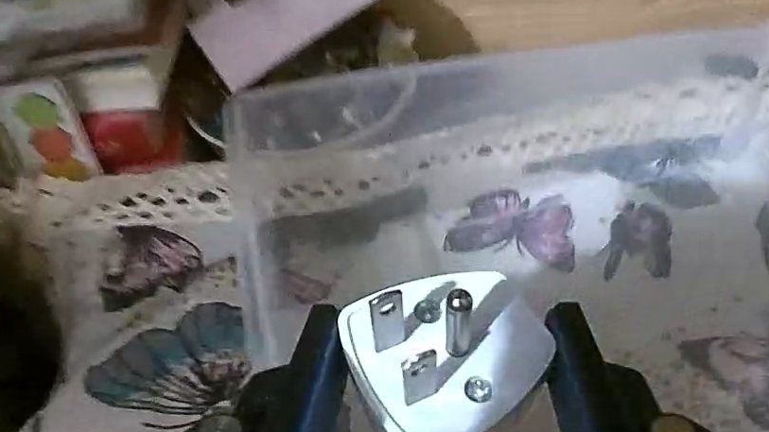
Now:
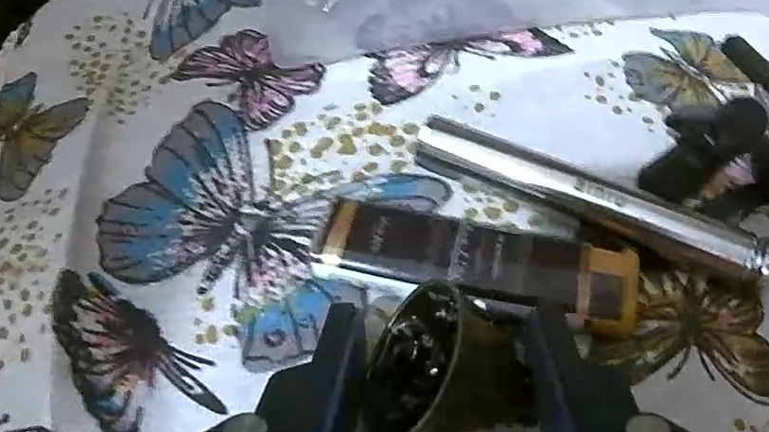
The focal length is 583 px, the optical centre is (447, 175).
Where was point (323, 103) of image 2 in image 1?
out of view
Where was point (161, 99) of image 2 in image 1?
out of view
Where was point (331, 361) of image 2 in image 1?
on the gripper
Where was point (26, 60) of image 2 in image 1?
out of view
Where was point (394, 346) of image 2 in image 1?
out of view
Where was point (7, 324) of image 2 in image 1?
out of view
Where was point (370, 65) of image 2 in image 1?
out of view
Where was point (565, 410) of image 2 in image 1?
on the gripper
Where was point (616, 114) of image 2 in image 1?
out of view
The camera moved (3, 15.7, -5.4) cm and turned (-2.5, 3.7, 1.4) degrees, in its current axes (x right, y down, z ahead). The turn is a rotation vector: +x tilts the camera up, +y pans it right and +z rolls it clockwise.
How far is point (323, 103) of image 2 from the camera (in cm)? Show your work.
In image 1: out of view, so can't triangulate
Depth ≈ 18.1 cm
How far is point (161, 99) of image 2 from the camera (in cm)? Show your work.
In image 1: out of view, so can't triangulate
Depth ≈ 17.7 cm
